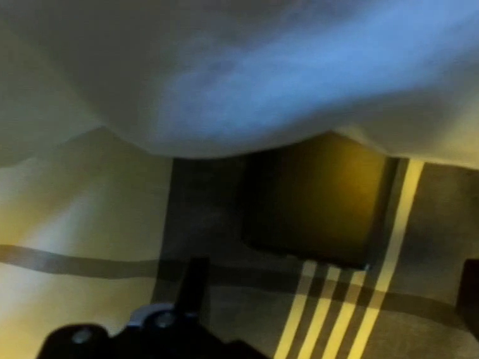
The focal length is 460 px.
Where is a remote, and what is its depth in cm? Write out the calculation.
Position in the image: (320, 202)
Edge pixels: (242, 179), (394, 214)
Size in the image = sqrt((394 - 242)^2 + (214 - 179)^2) = 156 px
Actual size ≈ 6.0 cm
Depth = focal length * actual size / size in the image = 460 * 6.0 / 156 = 17.7 cm
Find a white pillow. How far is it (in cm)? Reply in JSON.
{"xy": [216, 83], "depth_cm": 9.7}
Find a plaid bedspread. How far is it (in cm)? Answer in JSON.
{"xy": [57, 303], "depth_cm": 20.1}
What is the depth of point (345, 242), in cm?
16.7
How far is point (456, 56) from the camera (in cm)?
8.6
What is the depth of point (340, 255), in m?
0.17
